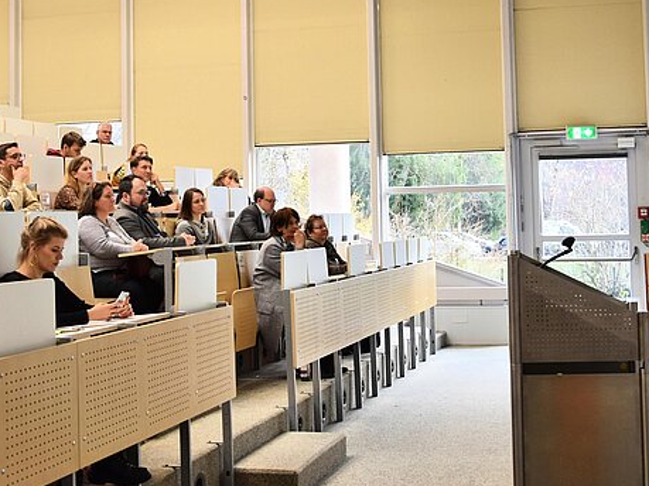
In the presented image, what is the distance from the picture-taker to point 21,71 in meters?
11.2

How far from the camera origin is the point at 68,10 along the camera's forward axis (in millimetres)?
11104

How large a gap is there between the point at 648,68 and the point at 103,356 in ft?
26.1

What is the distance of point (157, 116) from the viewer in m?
10.9

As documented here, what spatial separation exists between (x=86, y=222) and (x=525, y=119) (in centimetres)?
573

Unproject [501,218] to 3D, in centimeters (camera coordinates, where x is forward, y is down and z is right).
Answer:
(1026, -25, 177)

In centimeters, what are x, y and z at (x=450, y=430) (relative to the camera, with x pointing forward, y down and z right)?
(601, 110, 74)

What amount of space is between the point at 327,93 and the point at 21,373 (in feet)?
26.5

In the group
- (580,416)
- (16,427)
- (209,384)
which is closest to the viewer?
(16,427)

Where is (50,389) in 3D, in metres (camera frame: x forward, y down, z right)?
(2.93, 0.43, -0.80)

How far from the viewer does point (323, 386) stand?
616 centimetres

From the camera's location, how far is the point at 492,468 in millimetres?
5098

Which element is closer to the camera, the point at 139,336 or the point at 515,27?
the point at 139,336

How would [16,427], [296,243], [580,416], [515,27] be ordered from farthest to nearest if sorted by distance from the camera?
[515,27]
[296,243]
[580,416]
[16,427]

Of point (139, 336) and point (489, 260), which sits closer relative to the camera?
point (139, 336)

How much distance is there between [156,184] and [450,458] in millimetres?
3754

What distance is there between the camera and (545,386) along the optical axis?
346 cm

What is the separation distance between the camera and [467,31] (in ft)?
33.8

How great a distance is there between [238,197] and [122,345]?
534cm

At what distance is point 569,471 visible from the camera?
11.3ft

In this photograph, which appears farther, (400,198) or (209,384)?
(400,198)

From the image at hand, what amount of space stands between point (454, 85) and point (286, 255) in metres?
5.31

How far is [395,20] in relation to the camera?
10475 millimetres
